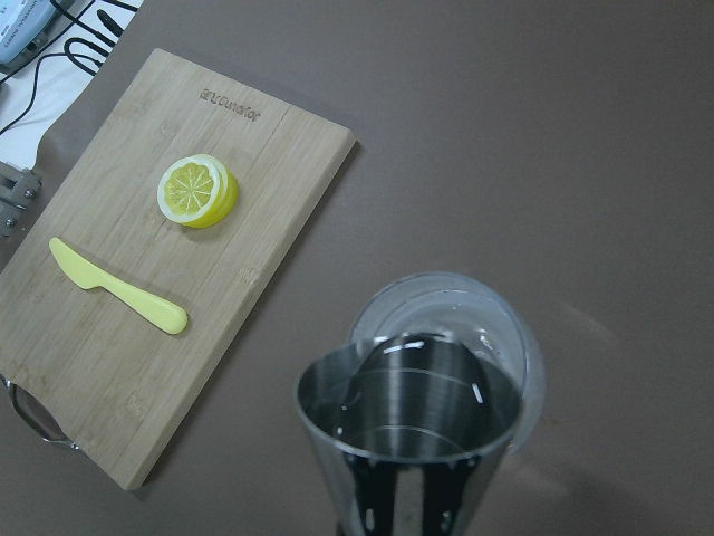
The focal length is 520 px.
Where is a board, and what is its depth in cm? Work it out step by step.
Position in the image: (133, 334)
Endpoints: (50, 412), (254, 89)
Span in pixels = √((254 − 50)² + (412 − 89)²) = 382 px
True span ≈ 32.2 cm
Distance = focal length × true span / span in pixels = 520 × 32.2 / 382 = 43.8 cm
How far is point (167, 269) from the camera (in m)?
0.431
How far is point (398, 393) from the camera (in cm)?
18.2
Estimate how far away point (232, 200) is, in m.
0.428
